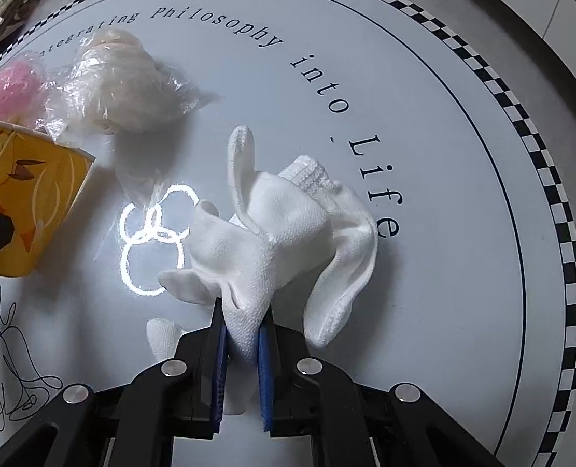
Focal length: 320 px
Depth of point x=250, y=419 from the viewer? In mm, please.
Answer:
The camera is 127 mm from point x=250, y=419.
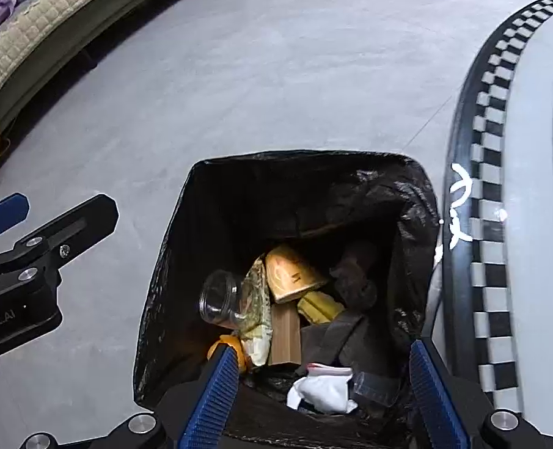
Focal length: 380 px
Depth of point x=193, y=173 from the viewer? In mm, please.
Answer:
The camera is 522 mm from point x=193, y=173.
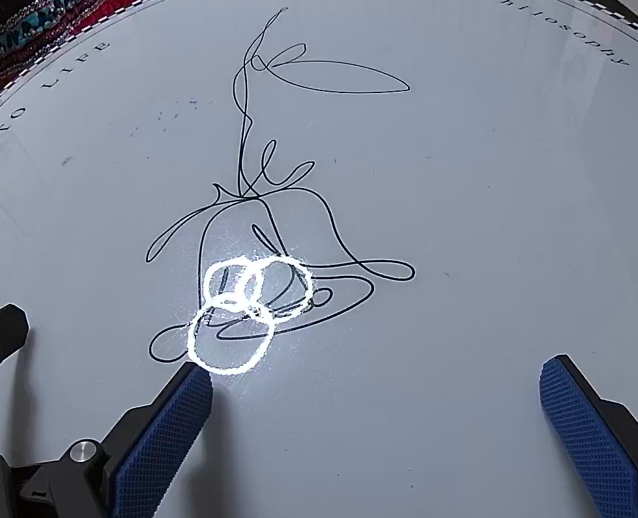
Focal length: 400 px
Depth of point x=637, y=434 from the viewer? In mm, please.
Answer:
The camera is 57 mm from point x=637, y=434.
